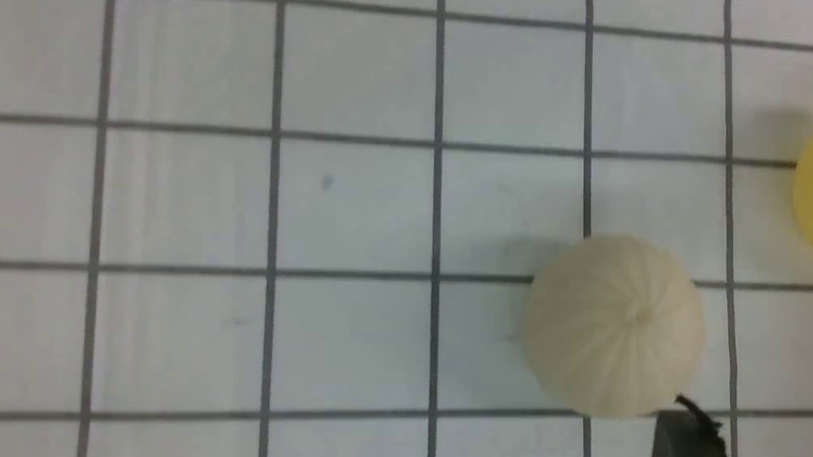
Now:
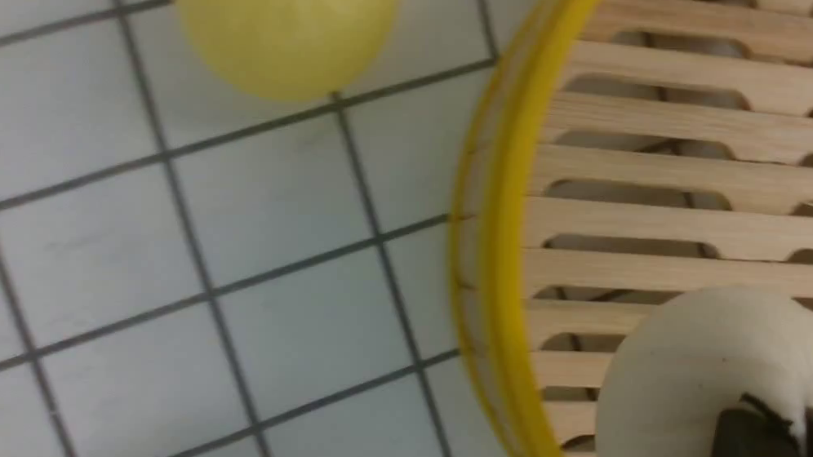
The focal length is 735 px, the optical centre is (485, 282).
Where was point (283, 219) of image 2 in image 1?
[799, 367]
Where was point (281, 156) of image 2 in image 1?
out of view
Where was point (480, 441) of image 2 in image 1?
out of view
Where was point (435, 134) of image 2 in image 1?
out of view
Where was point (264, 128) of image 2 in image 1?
[807, 288]
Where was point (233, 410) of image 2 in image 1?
out of view
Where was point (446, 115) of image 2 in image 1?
out of view
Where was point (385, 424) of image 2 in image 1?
out of view
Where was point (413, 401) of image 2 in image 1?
out of view
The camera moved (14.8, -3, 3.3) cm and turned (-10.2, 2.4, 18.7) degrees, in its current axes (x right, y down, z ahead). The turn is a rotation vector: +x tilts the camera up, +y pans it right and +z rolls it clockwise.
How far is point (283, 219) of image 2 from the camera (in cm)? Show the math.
Match in image 1: (799, 367)
Lens distortion: small
Without the rotation = (799, 367) rotated by (10.2, -2.4, -18.7) degrees = (755, 138)
Shift in x = 755 - 283 = 472 px
Pixels from centre = 755 - 485 = 270 px
Depth = (focal length · move right - pixels from centre · move ahead) / shift = (735 · 14.8 - 270 · 3.3) / 472 = (10878 - 891) / 472 = 9987 / 472 = 21.2 cm
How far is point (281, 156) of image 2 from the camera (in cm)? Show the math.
Match in image 1: out of view, so can't triangulate
Depth ≈ 21.3 cm
